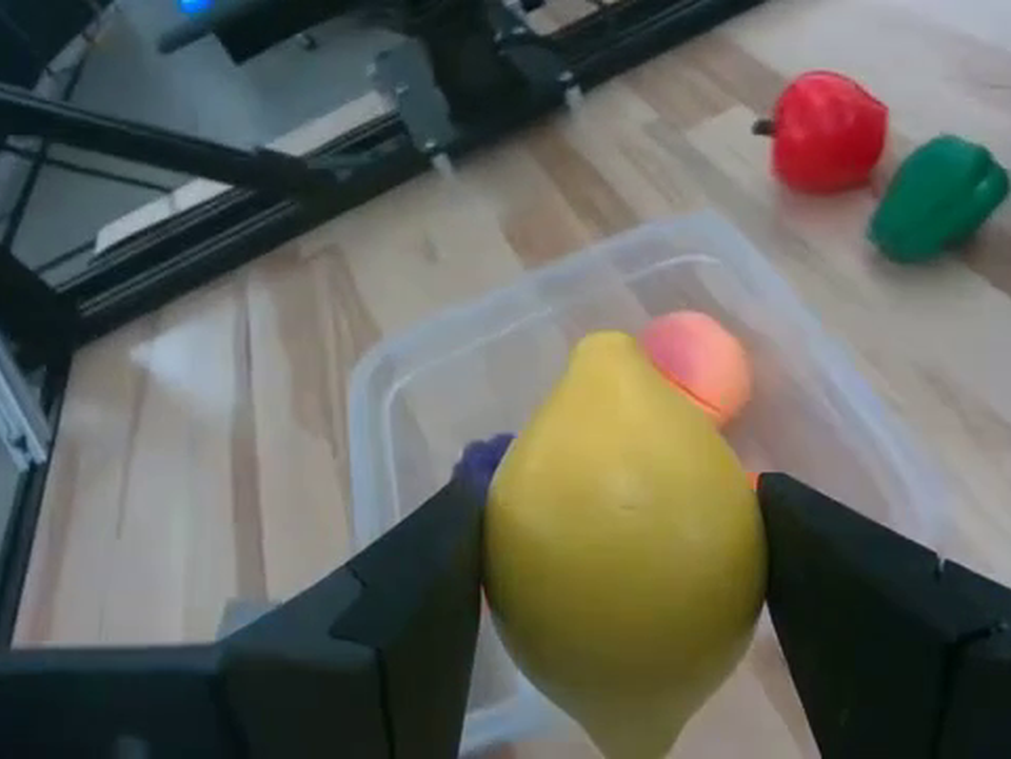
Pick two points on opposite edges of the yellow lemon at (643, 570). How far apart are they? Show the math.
Real span ≈ 4.3 cm
Endpoints: (514, 444), (737, 661)
Span in pixels = √((737 − 514)² + (661 − 444)²) = 311 px
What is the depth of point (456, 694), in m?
0.086
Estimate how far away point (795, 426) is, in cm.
28.4
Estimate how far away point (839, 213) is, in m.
0.352
